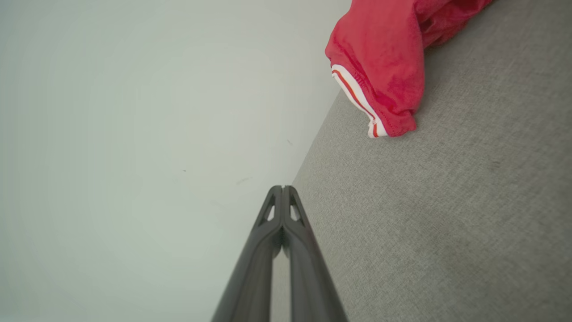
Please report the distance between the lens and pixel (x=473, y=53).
16.4 centimetres.
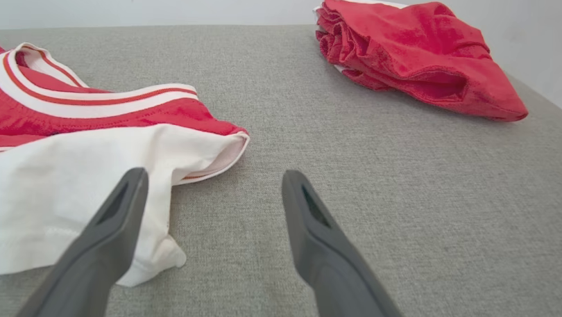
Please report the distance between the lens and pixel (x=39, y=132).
18.2 centimetres.
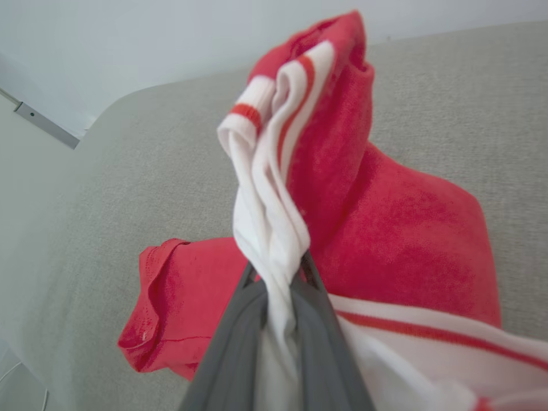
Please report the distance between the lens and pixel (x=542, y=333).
13.6 centimetres.
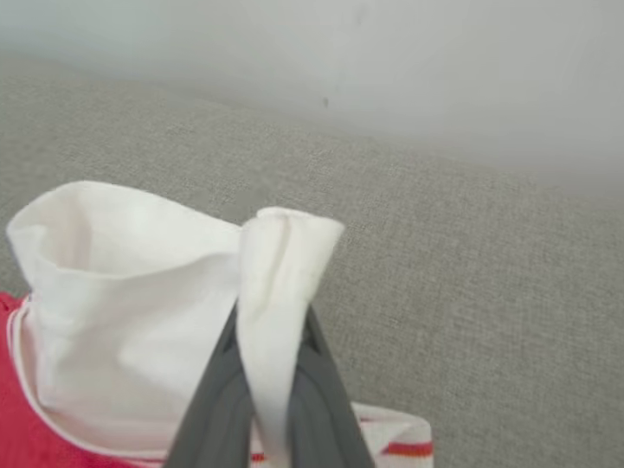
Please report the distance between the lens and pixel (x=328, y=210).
23.5 centimetres.
